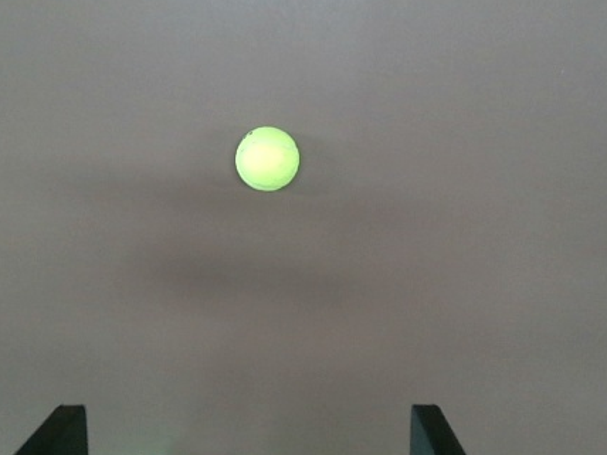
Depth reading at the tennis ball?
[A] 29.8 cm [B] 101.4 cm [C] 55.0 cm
[C] 55.0 cm
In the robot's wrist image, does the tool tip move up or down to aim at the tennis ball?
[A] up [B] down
[A] up
